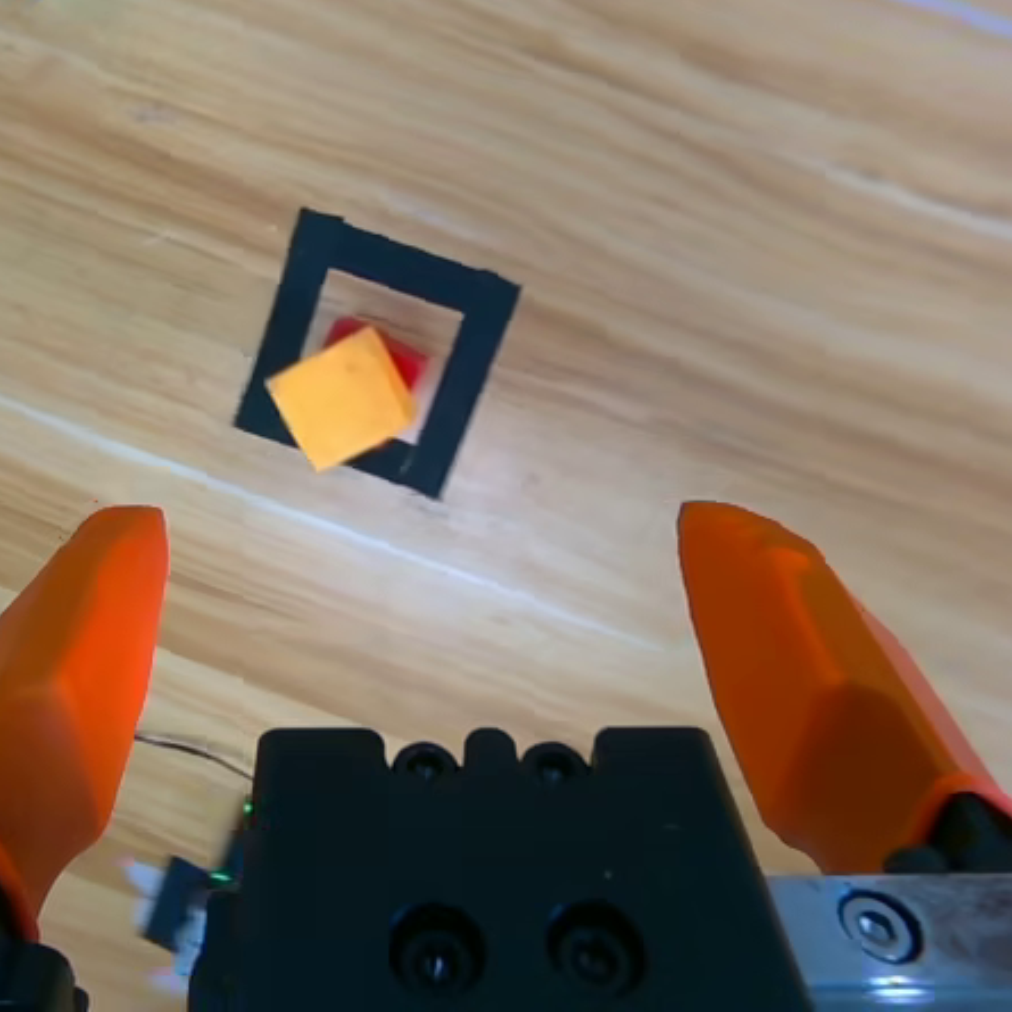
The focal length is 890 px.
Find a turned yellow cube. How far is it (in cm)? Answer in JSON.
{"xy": [346, 403], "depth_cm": 32.4}
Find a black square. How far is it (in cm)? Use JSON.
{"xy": [326, 244], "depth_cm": 39.1}
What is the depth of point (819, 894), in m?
0.076
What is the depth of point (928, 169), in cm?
35.5
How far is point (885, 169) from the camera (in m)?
0.357
